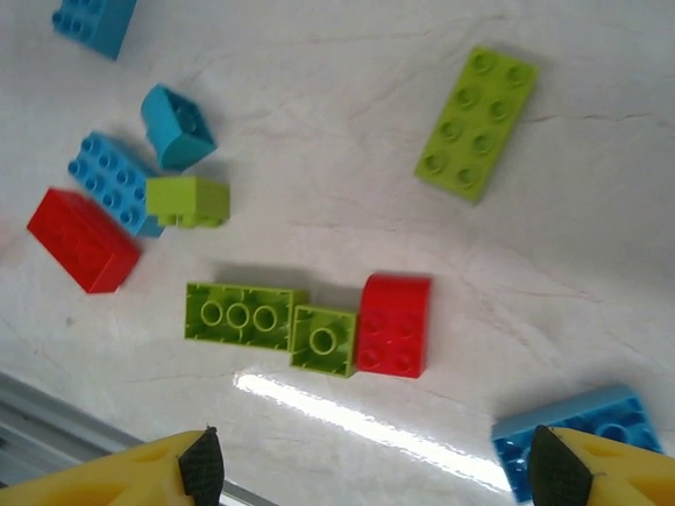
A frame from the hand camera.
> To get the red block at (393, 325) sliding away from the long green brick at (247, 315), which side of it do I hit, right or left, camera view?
left
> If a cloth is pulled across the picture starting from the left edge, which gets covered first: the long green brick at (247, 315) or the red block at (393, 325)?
the long green brick
